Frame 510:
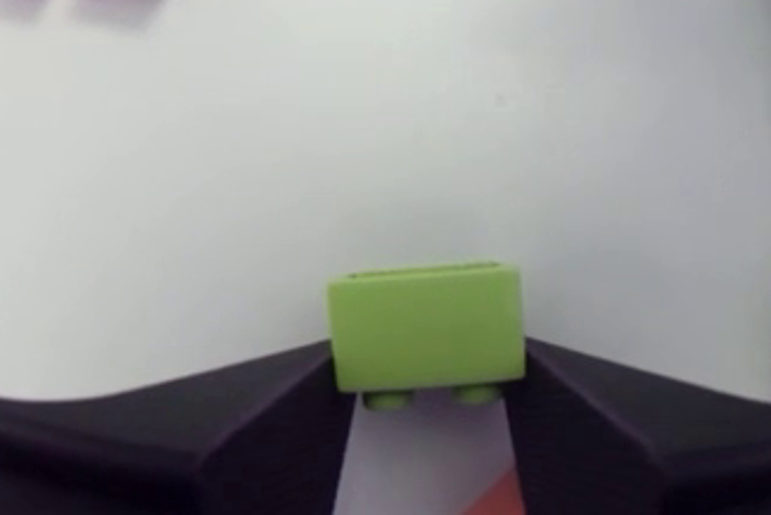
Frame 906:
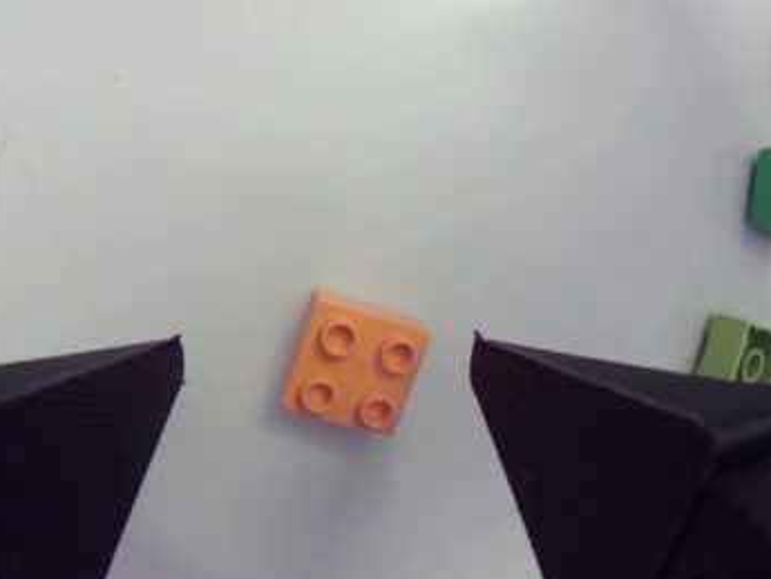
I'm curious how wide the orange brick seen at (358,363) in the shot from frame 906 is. roughly 0.032 metres
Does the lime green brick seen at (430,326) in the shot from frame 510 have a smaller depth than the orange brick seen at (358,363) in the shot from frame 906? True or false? true
